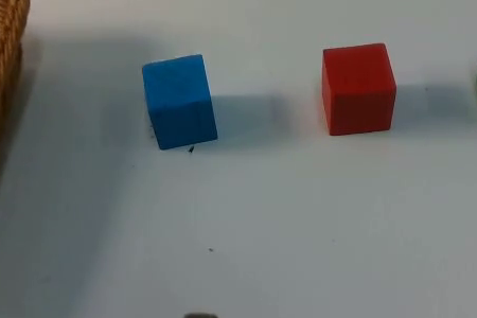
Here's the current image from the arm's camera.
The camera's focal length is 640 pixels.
Is the width of the blue cube at [175, 84] larger than 2 centimetres? Return a boolean. true
Given that the red cube at [358, 82] won't move, must the blue cube at [175, 84] go left or right to reach it? right
